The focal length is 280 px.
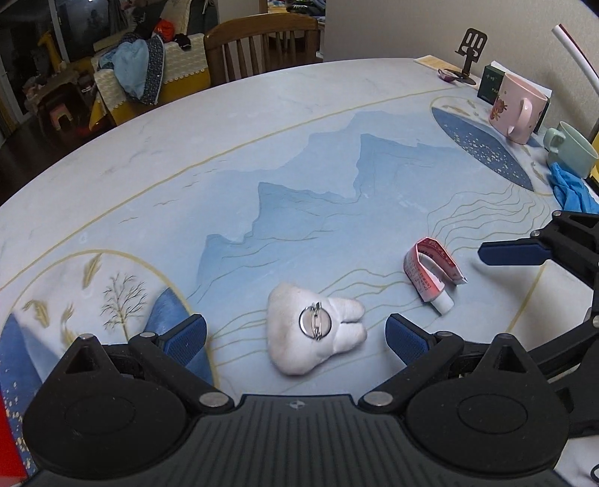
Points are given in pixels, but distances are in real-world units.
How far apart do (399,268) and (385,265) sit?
0.035ft

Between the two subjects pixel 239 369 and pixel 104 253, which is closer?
pixel 239 369

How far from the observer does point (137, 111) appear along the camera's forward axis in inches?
53.80

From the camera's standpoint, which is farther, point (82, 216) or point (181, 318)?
point (82, 216)

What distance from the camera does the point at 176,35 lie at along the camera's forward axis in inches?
46.61

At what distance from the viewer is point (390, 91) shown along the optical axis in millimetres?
371

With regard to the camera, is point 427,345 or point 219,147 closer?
point 427,345

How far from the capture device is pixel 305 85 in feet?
1.209

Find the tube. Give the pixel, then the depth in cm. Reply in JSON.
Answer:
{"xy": [422, 275], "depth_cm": 16.8}

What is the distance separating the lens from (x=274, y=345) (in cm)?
14.4

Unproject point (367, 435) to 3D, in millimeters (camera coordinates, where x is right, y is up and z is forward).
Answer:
(15, -39, 48)

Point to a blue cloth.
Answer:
(571, 187)

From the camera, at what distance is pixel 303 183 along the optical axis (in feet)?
0.795

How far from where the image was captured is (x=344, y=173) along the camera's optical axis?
251mm

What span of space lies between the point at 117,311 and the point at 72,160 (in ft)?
0.896

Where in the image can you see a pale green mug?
(572, 150)

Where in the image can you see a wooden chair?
[262,41]

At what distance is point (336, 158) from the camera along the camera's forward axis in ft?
0.865

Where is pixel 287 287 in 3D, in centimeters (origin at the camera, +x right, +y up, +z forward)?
(-0.5, -2.2, 16.4)

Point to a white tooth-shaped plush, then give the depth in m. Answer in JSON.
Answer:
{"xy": [314, 329], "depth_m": 0.143}

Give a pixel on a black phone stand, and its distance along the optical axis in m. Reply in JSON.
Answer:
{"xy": [470, 52], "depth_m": 0.416}

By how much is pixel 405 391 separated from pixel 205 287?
15.3cm

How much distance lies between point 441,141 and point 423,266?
203mm
